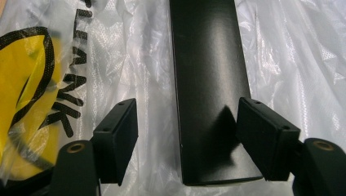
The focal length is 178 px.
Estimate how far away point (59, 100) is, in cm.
12.8
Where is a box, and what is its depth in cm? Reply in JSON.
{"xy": [208, 81], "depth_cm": 11.2}
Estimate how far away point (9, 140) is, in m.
0.105
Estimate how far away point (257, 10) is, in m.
0.177
